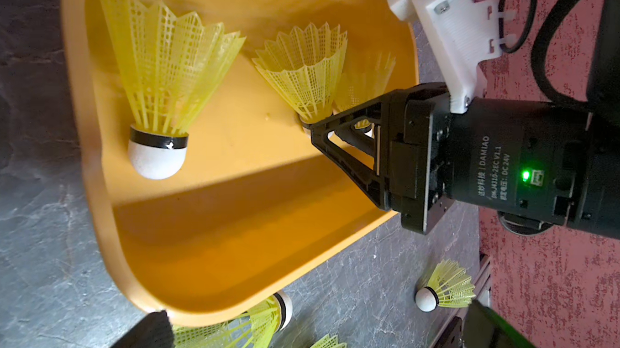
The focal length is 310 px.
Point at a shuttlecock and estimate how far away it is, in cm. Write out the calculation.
Pixel: (449, 290)
Opposite edges: (431, 310), (464, 270)
Span in the image = sqrt((464 - 431)^2 + (310 - 270)^2) = 52 px
Real span ≈ 7.0 cm
Distance from the camera = focal length * real span / span in the image = 310 * 7.0 / 52 = 41.7 cm
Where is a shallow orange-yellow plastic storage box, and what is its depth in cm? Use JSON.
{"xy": [208, 236], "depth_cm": 19.3}
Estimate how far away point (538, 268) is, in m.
0.640
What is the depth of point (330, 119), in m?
0.216
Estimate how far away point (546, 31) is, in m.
0.137
